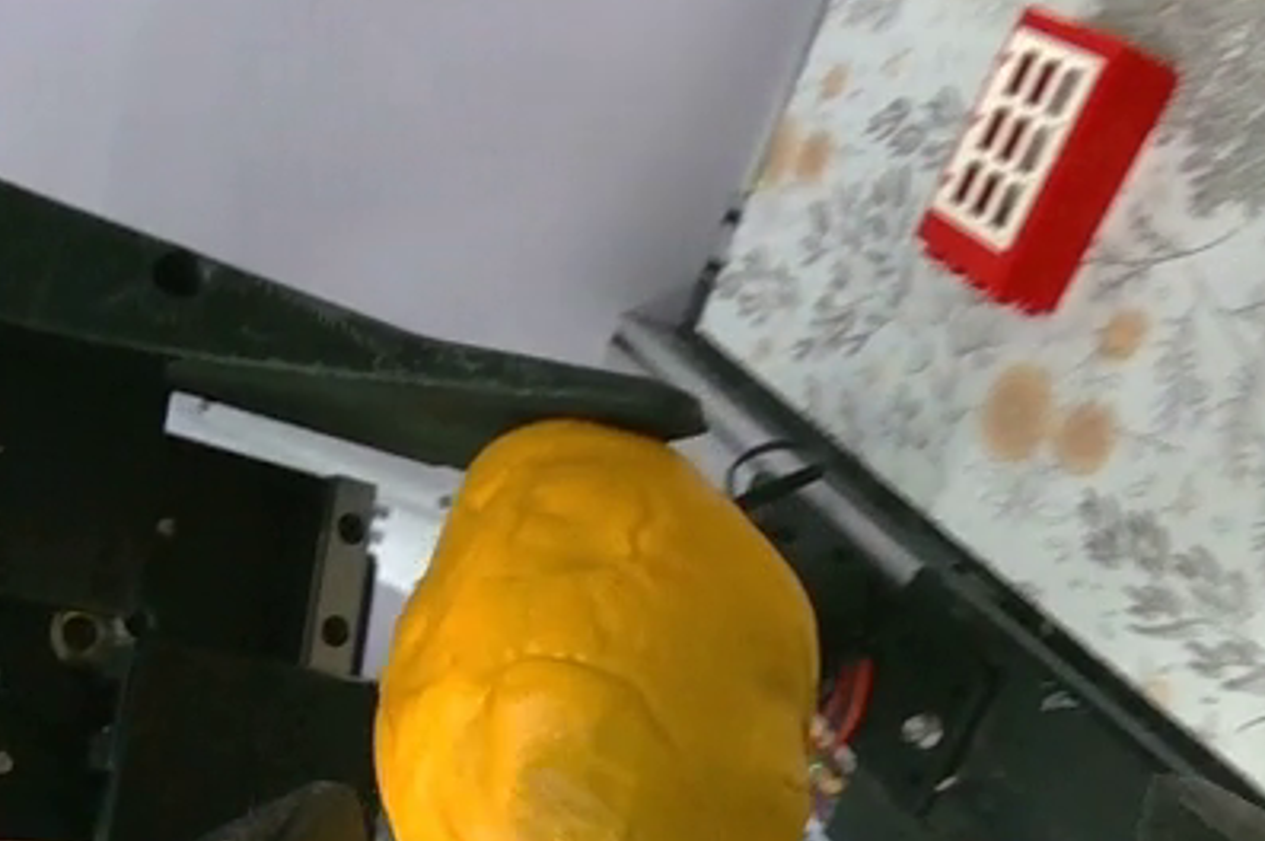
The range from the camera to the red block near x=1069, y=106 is 49 cm.
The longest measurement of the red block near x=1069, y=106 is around 10 cm.
